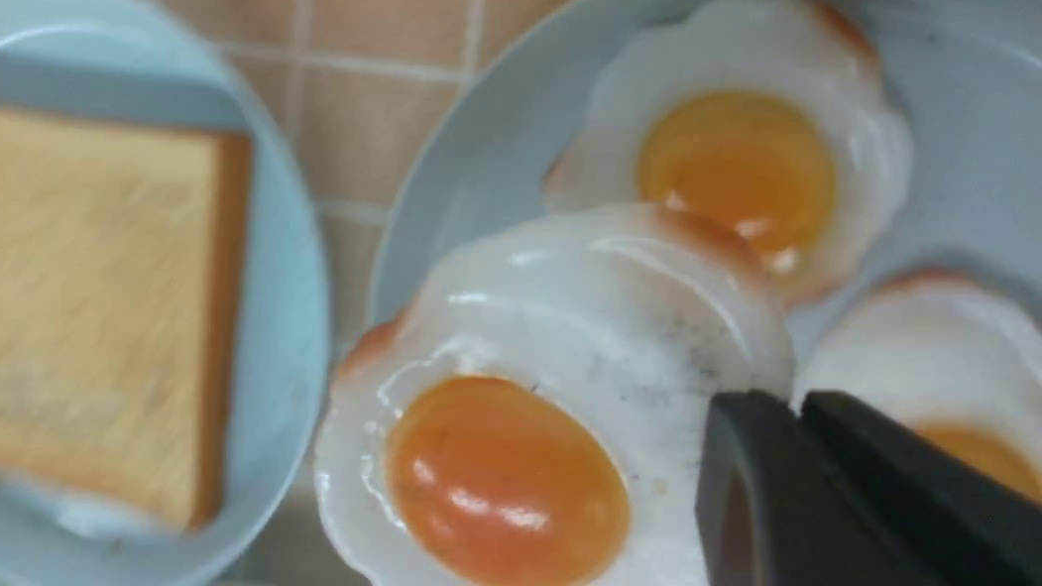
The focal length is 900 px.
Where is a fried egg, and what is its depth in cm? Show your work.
Location: (745, 131)
Edges: (602, 73), (907, 193)
Apparent size = √((907 - 602)² + (193 - 73)²) = 328 px
Actual size ≈ 6.8 cm
Depth = focal length × actual size / apparent size = 900 × 6.8 / 328 = 18.7 cm
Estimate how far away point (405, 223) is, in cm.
22.1
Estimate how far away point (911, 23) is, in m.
0.181
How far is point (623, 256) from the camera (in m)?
0.119
